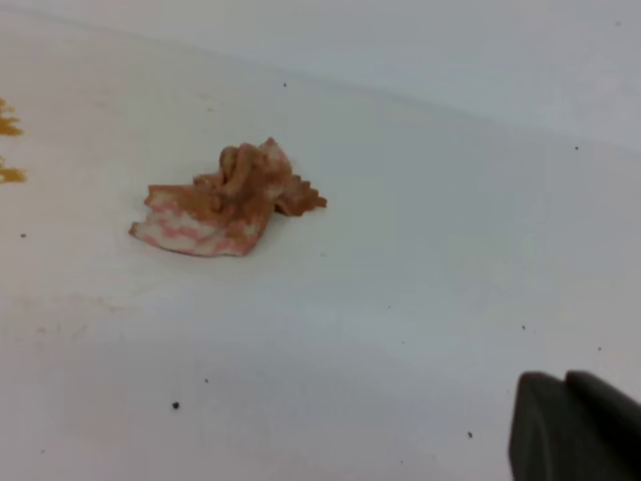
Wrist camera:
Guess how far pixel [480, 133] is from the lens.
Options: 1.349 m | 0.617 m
0.617 m

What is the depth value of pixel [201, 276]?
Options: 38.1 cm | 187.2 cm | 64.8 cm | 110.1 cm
38.1 cm

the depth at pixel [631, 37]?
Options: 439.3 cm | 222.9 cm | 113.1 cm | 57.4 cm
57.4 cm

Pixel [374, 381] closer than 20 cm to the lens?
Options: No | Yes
No

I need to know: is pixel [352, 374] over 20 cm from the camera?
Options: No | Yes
Yes

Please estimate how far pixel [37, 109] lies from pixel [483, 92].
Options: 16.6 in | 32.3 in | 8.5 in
16.6 in

